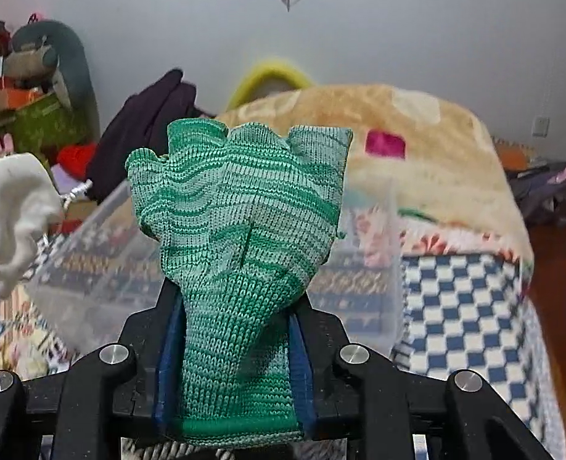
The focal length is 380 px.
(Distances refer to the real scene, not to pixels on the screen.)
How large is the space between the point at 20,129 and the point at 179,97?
2.930 feet

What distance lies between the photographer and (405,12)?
1.305 m

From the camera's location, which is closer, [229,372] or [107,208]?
[229,372]

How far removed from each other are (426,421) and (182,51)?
1.731m

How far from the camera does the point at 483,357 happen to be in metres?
0.240

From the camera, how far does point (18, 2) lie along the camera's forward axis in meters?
1.382

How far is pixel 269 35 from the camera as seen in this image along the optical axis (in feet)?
4.731

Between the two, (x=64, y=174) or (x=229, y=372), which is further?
(x=64, y=174)

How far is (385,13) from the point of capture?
1.321 metres

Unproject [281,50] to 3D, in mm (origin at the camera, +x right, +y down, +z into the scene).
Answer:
(9, -745, 1476)

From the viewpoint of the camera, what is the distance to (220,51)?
1505mm

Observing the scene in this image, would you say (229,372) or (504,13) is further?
(504,13)

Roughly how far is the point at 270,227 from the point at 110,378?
55 mm

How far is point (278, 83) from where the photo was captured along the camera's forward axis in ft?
5.064

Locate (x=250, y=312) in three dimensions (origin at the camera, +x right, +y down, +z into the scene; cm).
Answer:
(-0.8, 2.0, 9.1)

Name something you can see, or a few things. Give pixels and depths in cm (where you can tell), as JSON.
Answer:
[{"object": "checkered sheet", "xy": [468, 306], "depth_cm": 28.0}, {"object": "clear plastic storage box", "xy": [370, 275]}, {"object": "green knitted glove", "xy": [240, 226], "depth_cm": 9.9}]

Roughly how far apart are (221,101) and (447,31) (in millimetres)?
1058

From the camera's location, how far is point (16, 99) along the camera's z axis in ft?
4.186
